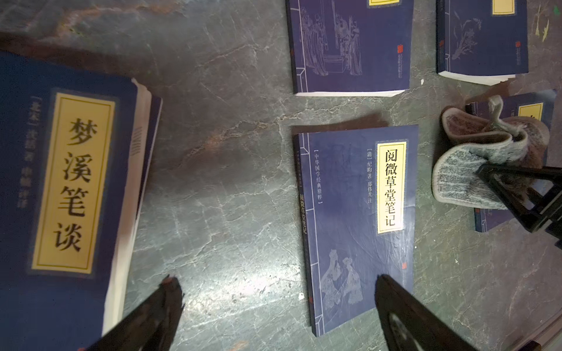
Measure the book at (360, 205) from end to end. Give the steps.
Actual size ≈ 18.6 cm
Opposite edges: (355, 129), (368, 310)
Size in pixels = √((368 − 355)² + (310 − 129)²) = 181 px
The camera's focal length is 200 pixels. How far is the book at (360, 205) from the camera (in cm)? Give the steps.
Depth = focal length × actual size ÷ size in pixels = 200 × 18.6 ÷ 181 = 20.6 cm
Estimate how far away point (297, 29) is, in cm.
18.2
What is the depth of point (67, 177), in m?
0.110
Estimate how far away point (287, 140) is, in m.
0.189
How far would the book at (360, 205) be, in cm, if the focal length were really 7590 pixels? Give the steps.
Depth = focal length × actual size ÷ size in pixels = 7590 × 18.6 ÷ 181 = 780.0 cm
